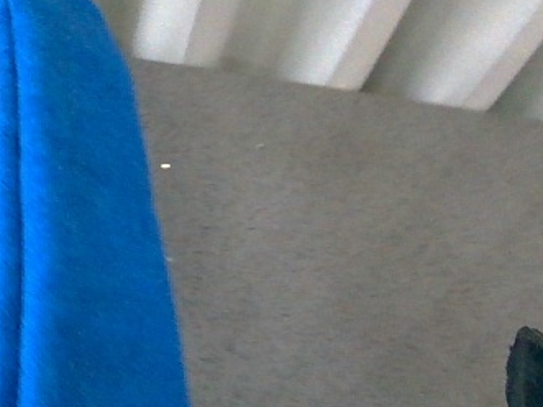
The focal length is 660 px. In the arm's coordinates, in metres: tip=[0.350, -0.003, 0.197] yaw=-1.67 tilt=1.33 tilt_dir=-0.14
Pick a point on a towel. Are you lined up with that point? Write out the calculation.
Towel: pixel (81, 288)
Where the gripper would land if lowered straight down: below the picture
Gap right in the picture ~ -0.024 m
Gap up in the picture ~ 0.122 m
Picture right, in the arm's axes = (cos(yaw), sin(yaw)) = (cos(-1.67), sin(-1.67)) = (-0.099, -0.995)
Picture up, in the arm's axes = (-sin(yaw), cos(yaw)) = (0.995, -0.099)
Move = gap right * picture right + gap up * picture up = -0.024 * (-0.099, -0.995) + 0.122 * (0.995, -0.099) = (0.124, 0.012) m
Target = tip + move = (0.350, -0.003) + (0.124, 0.012) = (0.474, 0.009) m
Length of the move = sqrt(0.124**2 + 0.012**2) = 0.125 m
Lined up (within 0.02 m)? 0.125 >= 0.02, so no
